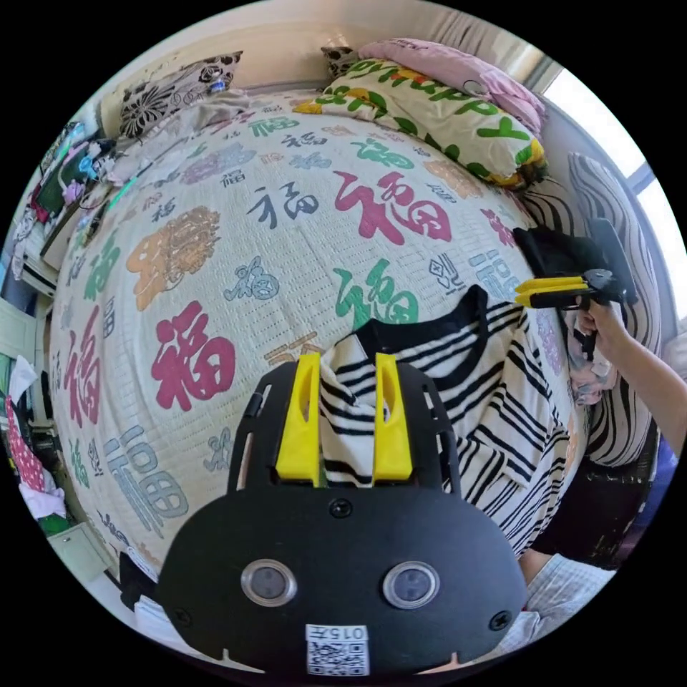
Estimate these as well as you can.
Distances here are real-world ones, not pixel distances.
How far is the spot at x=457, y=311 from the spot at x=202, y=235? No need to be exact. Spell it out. Thirty-five centimetres.
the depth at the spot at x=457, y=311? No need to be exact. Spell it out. Twenty-three centimetres.
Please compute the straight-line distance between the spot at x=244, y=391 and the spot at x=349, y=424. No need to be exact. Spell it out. Eleven centimetres.
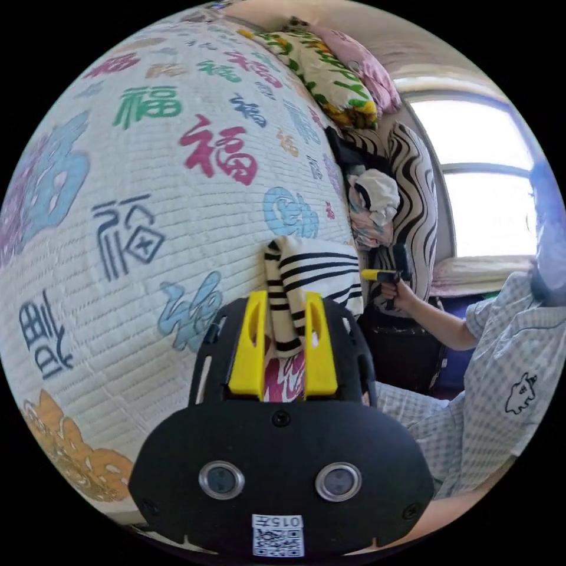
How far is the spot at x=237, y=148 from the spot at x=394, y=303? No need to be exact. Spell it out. Fifty-four centimetres.
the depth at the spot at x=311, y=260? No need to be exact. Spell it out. Twenty centimetres.
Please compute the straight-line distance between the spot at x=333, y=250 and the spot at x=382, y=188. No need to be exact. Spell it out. Thirty-seven centimetres.
